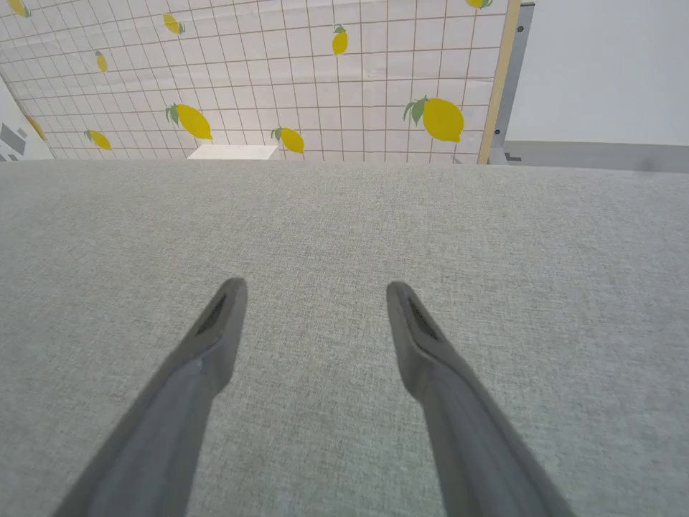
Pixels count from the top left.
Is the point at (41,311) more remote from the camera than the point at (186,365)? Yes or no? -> Yes.
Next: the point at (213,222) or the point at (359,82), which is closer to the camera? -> point at (213,222)
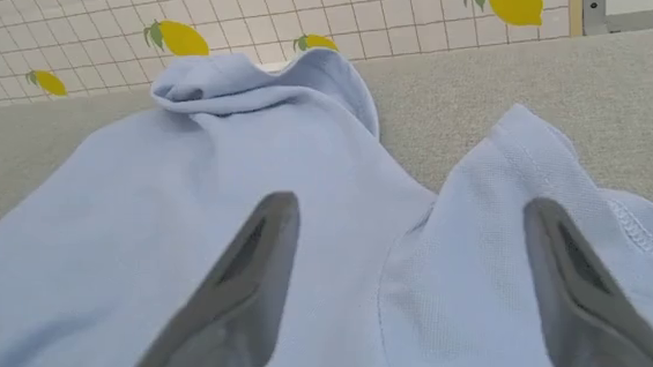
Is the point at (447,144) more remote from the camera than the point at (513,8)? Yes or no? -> No.
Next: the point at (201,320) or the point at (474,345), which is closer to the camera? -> point at (201,320)
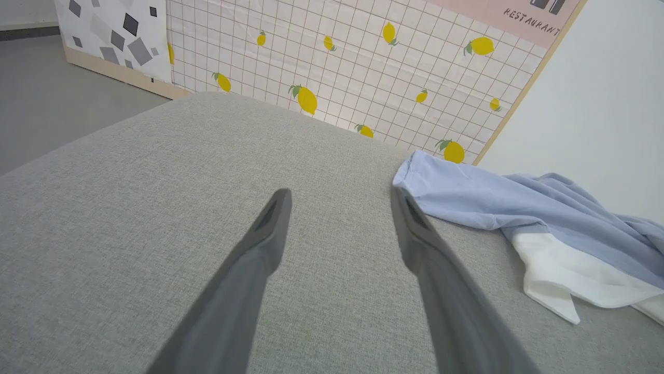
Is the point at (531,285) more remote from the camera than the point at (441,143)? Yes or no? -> No.
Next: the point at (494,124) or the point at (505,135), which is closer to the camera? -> point at (494,124)
